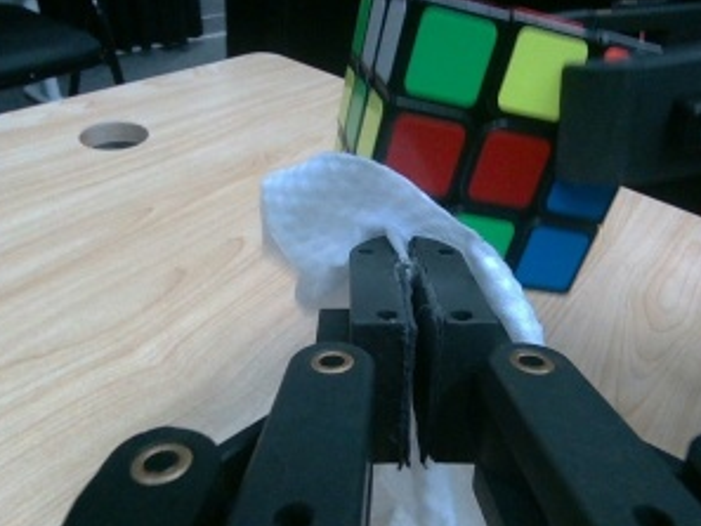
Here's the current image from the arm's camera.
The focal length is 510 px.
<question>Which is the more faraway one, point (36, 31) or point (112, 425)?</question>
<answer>point (36, 31)</answer>
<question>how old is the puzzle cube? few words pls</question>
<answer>Can't tell from the photo.</answer>
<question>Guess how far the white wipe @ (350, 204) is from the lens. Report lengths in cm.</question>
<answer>9.4</answer>
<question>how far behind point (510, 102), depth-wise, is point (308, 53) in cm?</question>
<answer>113.5</answer>
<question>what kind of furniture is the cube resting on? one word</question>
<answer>Table</answer>
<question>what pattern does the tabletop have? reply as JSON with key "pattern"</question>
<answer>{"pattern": "wood grain"}</answer>
